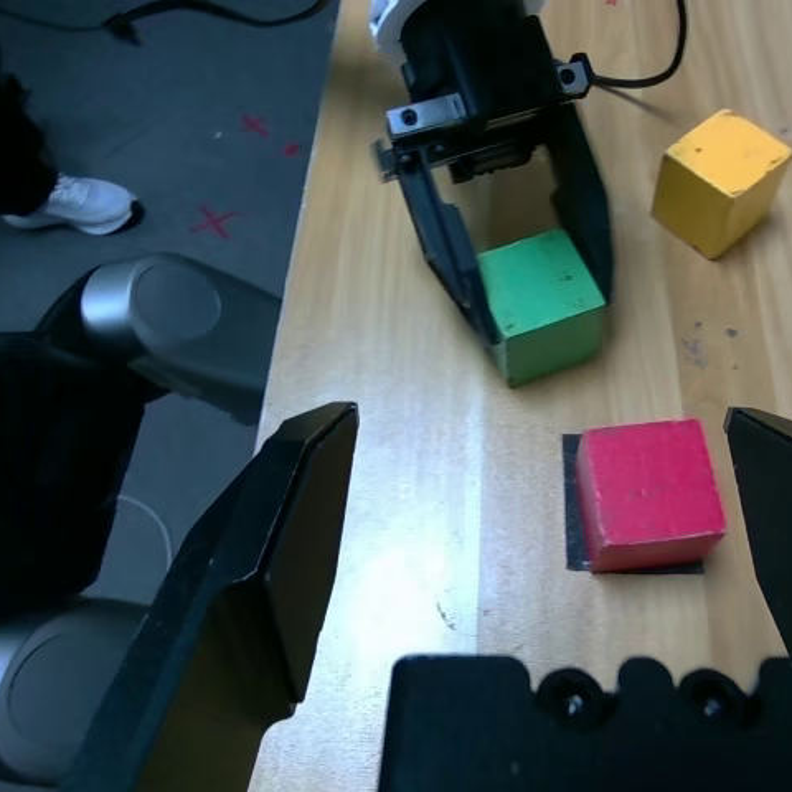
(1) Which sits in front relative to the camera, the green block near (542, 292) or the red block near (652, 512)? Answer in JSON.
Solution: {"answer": "red block"}
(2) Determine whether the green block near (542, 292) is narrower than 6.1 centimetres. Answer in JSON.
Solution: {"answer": true}
